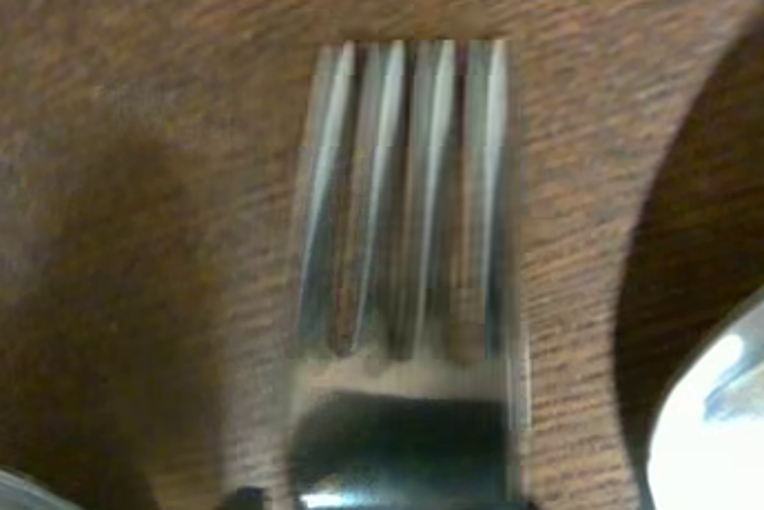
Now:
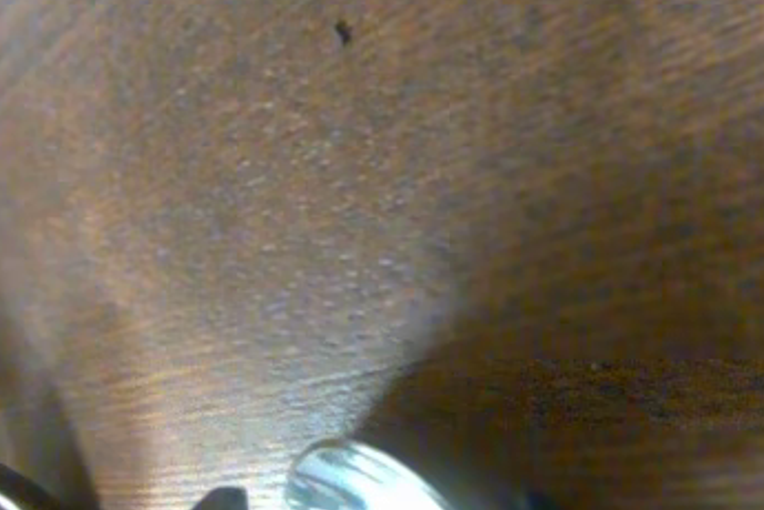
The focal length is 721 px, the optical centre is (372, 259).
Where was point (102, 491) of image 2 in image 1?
[166, 476]
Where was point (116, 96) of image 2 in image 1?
out of view
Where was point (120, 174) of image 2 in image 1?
out of view
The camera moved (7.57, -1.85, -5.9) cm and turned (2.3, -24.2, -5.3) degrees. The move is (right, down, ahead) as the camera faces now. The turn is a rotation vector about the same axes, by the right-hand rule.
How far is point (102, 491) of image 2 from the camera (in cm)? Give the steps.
Same point in image 1: (166, 476)
Lens distortion: small
With the camera's turn undone = (166, 476) rotated by (-2.3, 24.2, 5.3) degrees = (456, 495)
Shift in x = 456 - 102 = 354 px
Pixels from centre = 456 - 372 = 84 px
Depth = (focal length * move right - pixels from centre * move ahead) / shift = (721 * 7.57 - 84 * (-5.9)) / 354 = (5457.97 - (-495.6)) / 354 = 5953.57 / 354 = 16.8 cm
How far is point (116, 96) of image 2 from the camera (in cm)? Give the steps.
Same point in image 1: out of view, so can't triangulate
Estimated depth: about 12.9 cm
